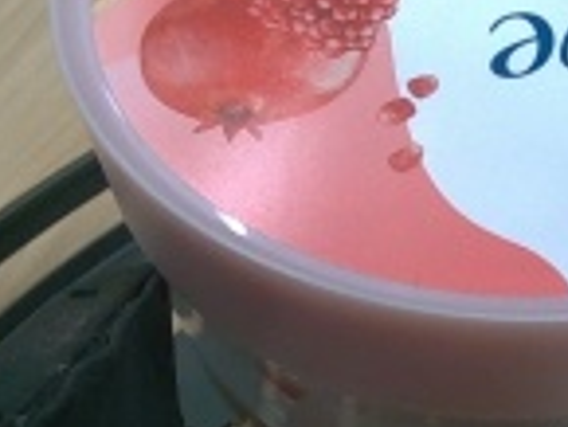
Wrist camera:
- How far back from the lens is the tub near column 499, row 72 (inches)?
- 2.8 inches
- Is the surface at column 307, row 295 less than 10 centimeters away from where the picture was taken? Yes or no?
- Yes
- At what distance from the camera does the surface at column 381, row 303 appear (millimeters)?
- 62 millimeters
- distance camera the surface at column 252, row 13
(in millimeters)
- 79 millimeters
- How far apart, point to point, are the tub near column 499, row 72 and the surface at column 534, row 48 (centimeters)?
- 0.4 centimeters
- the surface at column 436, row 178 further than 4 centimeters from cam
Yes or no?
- Yes
